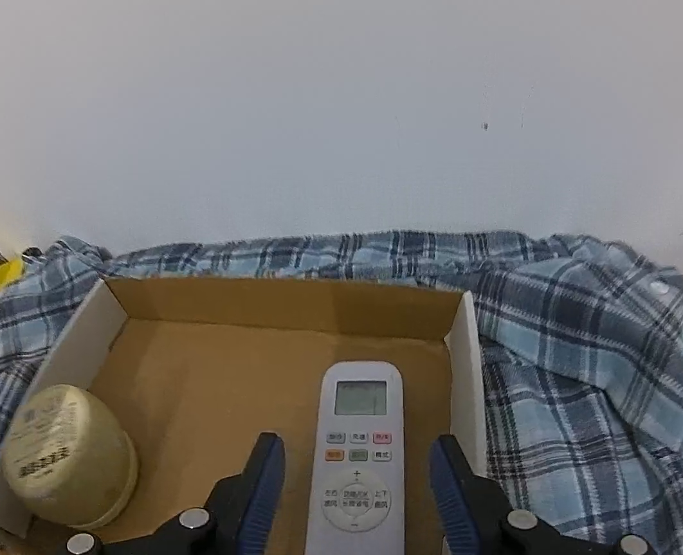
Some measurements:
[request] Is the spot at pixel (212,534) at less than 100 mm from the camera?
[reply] Yes.
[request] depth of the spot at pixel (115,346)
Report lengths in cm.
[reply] 24.4 cm.
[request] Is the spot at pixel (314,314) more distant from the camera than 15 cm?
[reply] Yes.
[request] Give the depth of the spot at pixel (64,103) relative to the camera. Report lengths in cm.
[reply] 24.4 cm.
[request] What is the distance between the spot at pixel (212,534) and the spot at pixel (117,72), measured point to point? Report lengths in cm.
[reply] 30.1 cm.
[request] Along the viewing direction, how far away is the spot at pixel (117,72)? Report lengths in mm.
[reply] 231 mm.
